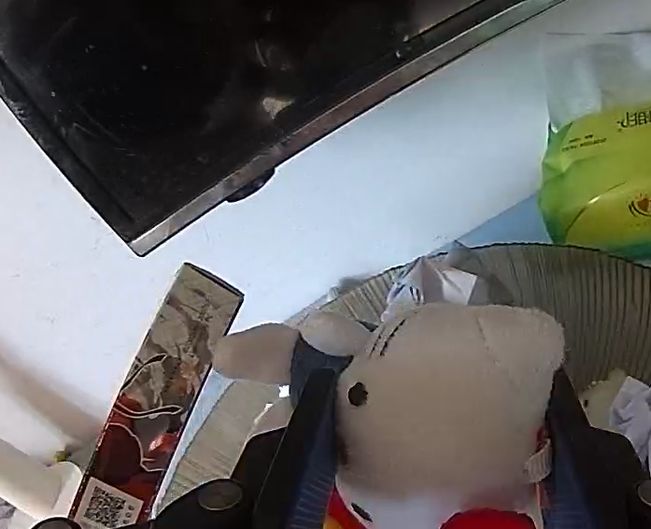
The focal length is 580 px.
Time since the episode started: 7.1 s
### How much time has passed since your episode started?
7.1 seconds

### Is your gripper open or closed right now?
Its fingers are apart, with a plush toy between them.

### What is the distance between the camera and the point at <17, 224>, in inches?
14.6

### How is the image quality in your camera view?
The picture is fairly bright but a little soft and grainy.

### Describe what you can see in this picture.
A pale plush toy is between two dark gripper fingers above a ribbed, translucent bin, with a patterned box, a green and yellow plastic packet and a glossy black panel nearby.

